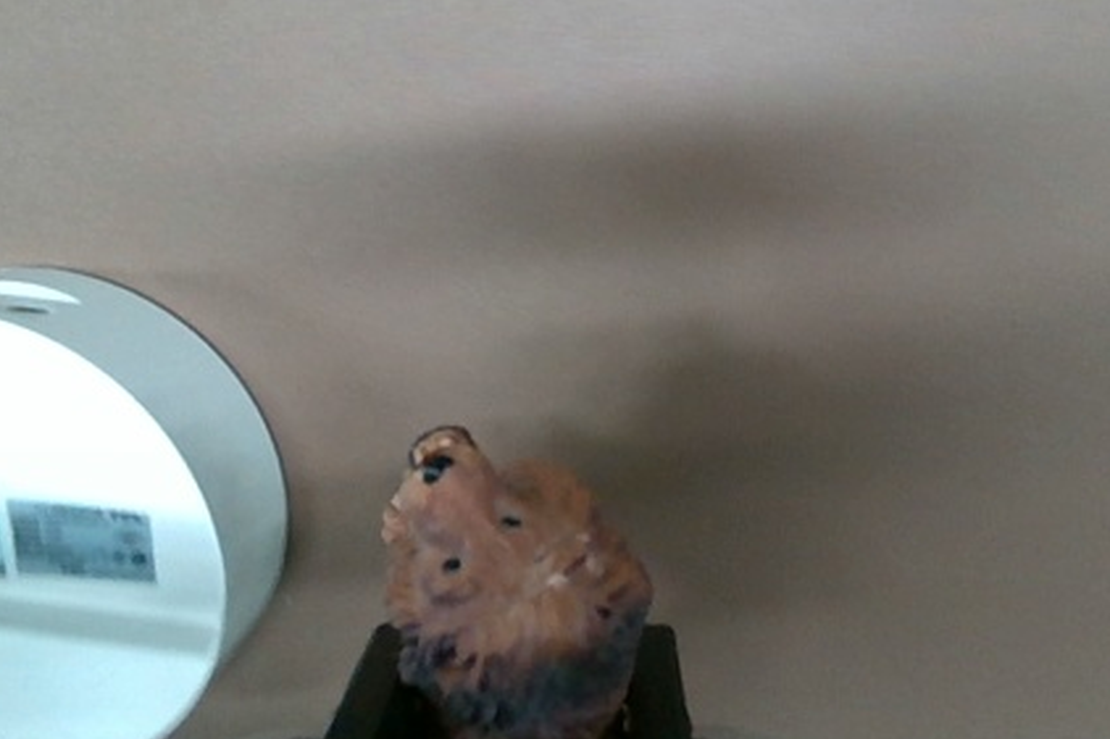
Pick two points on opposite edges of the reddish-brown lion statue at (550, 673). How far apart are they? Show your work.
Actual span ≈ 3.1 cm
Edges: (401, 673), (632, 673)
Apparent span = 632 - 401 = 231 px
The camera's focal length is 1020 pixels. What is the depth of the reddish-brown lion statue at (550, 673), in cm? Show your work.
Distance from the camera = focal length × actual span / apparent span = 1020 × 3.1 / 231 = 13.7 cm
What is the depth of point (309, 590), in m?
0.262
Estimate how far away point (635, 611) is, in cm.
13.8
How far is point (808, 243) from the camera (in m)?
0.228
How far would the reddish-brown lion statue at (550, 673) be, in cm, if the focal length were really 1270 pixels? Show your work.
Distance from the camera = focal length × actual span / apparent span = 1270 × 3.1 / 231 = 17.0 cm
